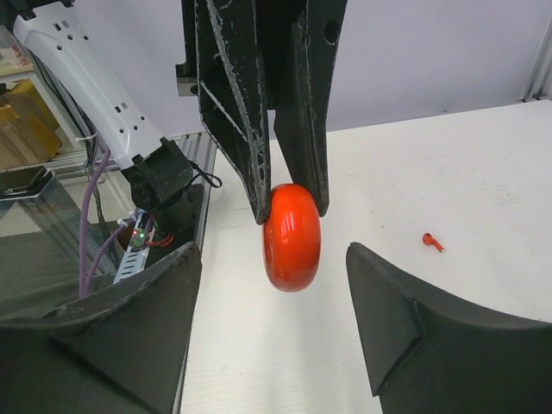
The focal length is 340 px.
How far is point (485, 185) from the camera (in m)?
0.526
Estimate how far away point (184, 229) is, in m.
0.538
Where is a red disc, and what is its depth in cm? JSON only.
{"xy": [291, 237], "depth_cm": 13.3}
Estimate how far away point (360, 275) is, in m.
0.125
